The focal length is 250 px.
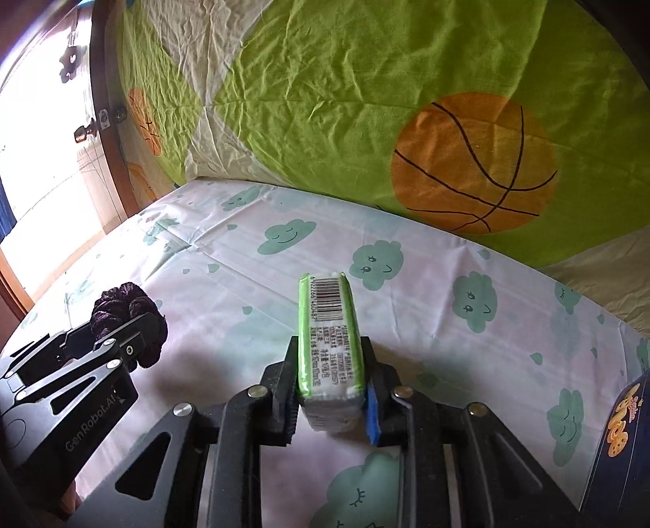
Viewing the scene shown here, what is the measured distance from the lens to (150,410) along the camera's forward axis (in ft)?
0.386

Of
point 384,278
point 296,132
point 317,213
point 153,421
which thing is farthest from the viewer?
point 317,213

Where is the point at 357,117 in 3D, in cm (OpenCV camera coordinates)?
(2.5, -14.1, 18.4)

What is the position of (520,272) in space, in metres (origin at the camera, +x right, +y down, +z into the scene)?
(0.192, -0.007, 0.195)

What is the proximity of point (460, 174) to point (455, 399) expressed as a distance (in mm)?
172

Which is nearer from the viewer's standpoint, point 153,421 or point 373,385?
point 373,385

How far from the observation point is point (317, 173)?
0.842ft

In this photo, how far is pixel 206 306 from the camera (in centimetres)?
18.3

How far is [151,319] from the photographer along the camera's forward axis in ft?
0.417

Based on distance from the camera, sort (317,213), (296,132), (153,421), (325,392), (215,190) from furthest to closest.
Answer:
(215,190), (317,213), (296,132), (153,421), (325,392)

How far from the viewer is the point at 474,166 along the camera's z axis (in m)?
0.162

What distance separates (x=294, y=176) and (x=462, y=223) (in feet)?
0.642

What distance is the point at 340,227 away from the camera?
0.257m

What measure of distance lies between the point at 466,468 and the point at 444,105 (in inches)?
8.37

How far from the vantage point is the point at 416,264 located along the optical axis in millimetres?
213

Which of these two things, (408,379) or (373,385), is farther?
(408,379)

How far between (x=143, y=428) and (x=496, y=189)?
0.321m

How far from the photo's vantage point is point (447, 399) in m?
0.126

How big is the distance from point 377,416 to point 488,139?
197mm

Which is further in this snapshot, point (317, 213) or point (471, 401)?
point (317, 213)

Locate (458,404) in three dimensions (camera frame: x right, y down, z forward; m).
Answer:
(0.079, 0.075, 0.123)

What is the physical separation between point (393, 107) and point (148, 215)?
0.373 meters

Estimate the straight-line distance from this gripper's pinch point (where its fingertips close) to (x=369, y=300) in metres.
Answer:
0.067

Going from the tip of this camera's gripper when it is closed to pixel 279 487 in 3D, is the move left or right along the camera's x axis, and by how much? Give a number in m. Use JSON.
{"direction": "left", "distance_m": 0.026}

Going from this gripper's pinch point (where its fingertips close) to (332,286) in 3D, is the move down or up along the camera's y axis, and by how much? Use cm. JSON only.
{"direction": "up", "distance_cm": 3.3}

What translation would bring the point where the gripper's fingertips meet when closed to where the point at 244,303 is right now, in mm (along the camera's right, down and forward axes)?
(-65, -18, 56)

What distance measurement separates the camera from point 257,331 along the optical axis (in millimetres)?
167
